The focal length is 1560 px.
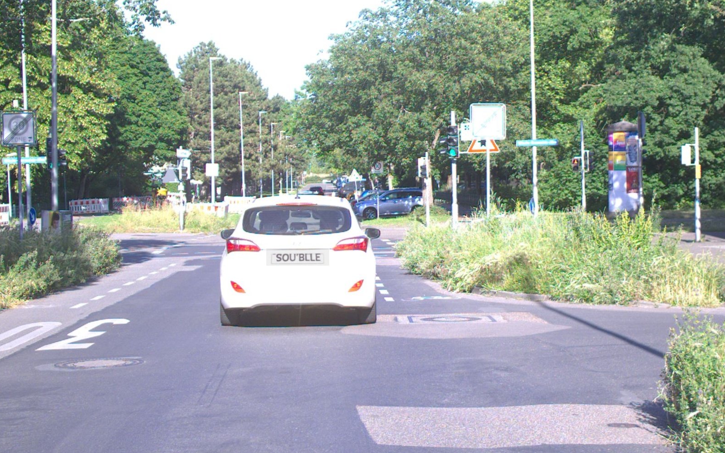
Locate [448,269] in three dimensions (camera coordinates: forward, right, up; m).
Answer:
(27.70, 1.53, -0.75)

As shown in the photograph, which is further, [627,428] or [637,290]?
[637,290]

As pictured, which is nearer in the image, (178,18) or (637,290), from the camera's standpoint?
(637,290)

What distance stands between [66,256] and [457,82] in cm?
5045

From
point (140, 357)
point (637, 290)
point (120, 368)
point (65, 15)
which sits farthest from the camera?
point (65, 15)

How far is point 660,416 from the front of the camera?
10.3 m

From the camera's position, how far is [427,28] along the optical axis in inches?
2846

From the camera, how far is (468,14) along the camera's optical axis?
76453 mm

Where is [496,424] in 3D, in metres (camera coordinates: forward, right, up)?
(9.95, 0.85, -1.25)

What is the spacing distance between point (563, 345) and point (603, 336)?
993mm

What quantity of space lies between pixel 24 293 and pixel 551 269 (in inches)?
318

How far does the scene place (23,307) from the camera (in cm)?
2229

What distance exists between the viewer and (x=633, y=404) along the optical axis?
435 inches

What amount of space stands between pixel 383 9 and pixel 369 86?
487 centimetres

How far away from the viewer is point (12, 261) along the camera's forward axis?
2461 centimetres

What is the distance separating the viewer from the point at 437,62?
72817 millimetres

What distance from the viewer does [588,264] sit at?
21.4m

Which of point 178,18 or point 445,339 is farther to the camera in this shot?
point 178,18

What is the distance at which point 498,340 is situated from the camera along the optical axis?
16066 mm

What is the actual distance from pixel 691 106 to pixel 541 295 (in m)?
53.8

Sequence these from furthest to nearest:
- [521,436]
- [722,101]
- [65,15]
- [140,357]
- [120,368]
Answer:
[722,101], [65,15], [140,357], [120,368], [521,436]

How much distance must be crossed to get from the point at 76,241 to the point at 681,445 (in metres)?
22.0

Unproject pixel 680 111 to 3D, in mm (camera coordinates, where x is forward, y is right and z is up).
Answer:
(74962, 15289, 5472)
